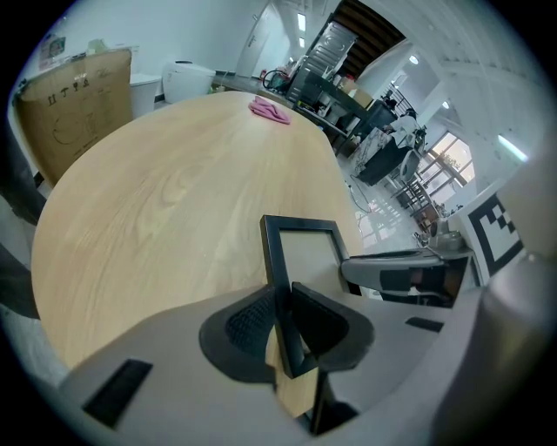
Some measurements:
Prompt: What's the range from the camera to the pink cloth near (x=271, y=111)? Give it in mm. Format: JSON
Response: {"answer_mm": 365}

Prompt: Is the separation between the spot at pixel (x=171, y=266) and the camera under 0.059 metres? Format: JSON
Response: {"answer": false}

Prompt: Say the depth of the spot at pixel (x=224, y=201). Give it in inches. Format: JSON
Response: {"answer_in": 5.4}

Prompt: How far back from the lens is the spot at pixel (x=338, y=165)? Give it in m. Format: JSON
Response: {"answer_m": 0.367}

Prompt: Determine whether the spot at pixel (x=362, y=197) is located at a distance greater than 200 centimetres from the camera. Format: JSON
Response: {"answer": false}

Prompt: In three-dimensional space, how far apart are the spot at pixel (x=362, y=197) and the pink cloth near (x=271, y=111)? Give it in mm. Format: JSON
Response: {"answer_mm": 1596}

